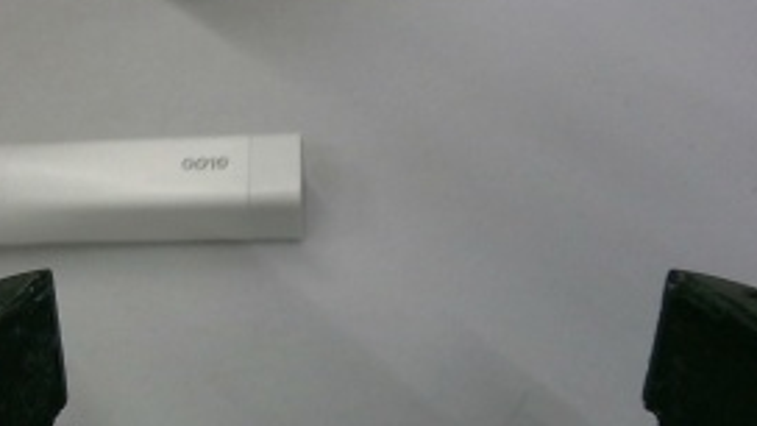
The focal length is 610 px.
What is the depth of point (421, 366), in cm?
13.1
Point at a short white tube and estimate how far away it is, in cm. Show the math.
Location: (112, 187)
Opposite edges: (107, 143), (109, 241)
Apparent size = √((109 − 107)² + (241 − 143)²) = 98 px
True size ≈ 2.3 cm
Distance = focal length × true size ÷ apparent size = 610 × 2.3 ÷ 98 = 14.3 cm
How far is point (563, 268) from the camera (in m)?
0.139
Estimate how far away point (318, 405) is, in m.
0.129
